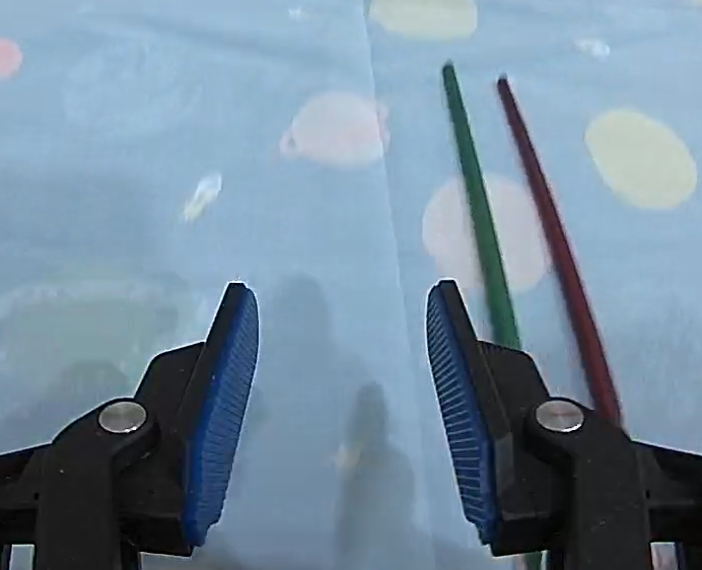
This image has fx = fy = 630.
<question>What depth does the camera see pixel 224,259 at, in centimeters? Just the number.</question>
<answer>18.8</answer>
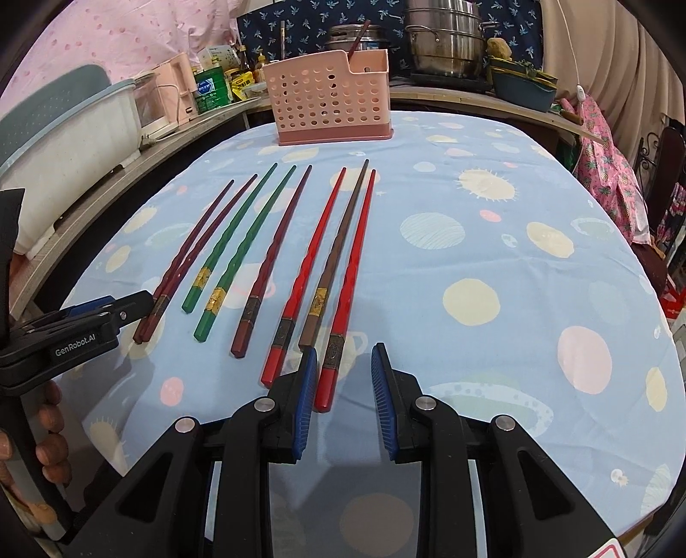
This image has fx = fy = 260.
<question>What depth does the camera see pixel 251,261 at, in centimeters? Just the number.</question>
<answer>19.1</answer>
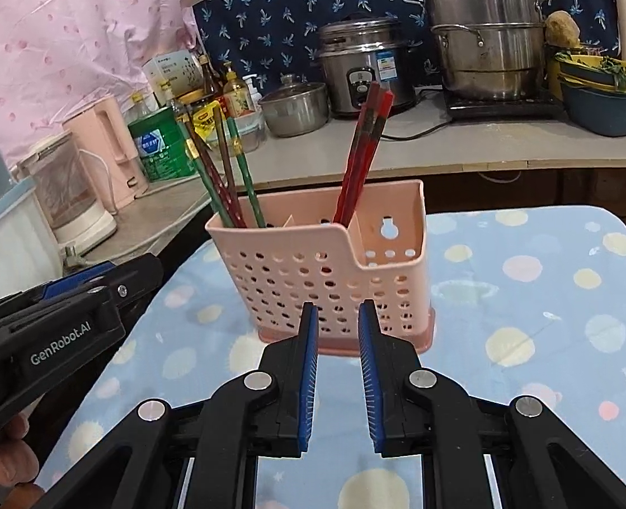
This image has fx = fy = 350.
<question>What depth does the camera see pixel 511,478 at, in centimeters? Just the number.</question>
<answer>5.3</answer>
